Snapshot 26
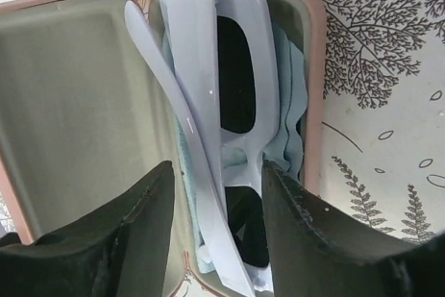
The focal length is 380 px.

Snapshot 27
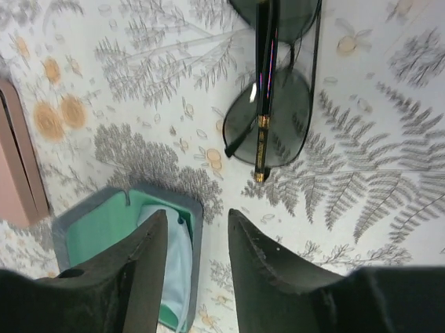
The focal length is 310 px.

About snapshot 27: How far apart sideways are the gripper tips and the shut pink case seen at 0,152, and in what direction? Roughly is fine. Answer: Left by 20 cm.
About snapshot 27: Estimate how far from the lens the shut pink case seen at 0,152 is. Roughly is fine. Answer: ~30 cm.
